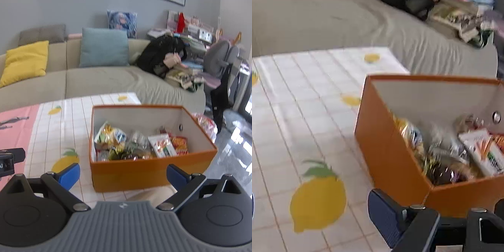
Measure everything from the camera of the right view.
Query: Along the viewing direction, how far away is the point at (393, 2)?
Result: 44.8 in
Query: 18 in — is the beige sofa @ (309, 28) closer than that to the camera?
Result: no
Query: The beige sofa @ (309, 28) from the point at (384, 80), distance?
Result: 19.0 in
Query: Work out how far the point at (463, 167) is from the camera's viewpoint.
Result: 16.5 in
Query: Checking: how far is the point at (365, 214) from my camera right now?
Result: 14.1 in
Query: how far the point at (365, 214) from the point at (308, 168)
Result: 4.3 in
